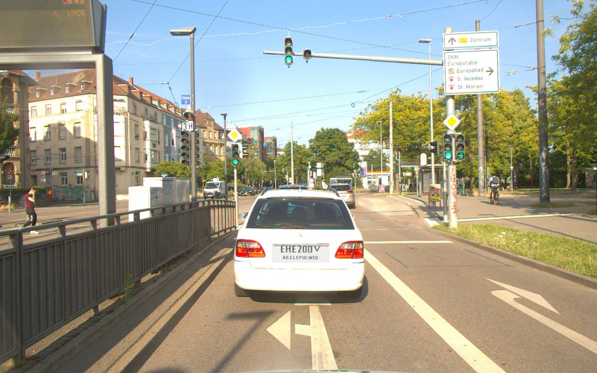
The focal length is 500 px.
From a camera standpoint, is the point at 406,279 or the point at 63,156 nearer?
the point at 406,279

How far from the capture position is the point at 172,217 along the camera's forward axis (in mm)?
8290

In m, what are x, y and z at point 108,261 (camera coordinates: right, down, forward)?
(-2.09, 0.80, 5.37)

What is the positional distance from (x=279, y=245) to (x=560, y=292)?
176 inches

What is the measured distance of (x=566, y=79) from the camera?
19.6 meters

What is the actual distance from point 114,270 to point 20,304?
6.33 ft

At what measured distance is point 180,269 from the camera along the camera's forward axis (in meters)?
8.04

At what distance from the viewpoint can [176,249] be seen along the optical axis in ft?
28.1

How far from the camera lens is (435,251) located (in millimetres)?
11760

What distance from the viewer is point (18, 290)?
11.8ft

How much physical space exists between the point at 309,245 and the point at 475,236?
30.5ft

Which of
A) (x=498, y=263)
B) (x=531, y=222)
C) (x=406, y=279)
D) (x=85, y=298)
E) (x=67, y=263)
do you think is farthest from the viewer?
(x=531, y=222)

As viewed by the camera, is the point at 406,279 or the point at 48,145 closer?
the point at 406,279

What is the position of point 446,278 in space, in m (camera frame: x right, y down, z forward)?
(2.41, 1.54, 8.50)

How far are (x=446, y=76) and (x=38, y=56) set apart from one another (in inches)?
520

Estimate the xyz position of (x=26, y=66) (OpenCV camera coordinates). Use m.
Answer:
(-3.19, -1.28, 5.78)

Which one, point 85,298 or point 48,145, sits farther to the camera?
point 48,145

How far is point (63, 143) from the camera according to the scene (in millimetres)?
72741

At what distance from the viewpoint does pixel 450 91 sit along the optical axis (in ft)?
53.5

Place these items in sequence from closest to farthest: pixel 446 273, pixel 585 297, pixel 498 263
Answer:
pixel 585 297, pixel 446 273, pixel 498 263

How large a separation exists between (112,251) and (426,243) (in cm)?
948

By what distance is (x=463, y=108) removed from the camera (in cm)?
4868

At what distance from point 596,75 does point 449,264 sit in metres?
15.2
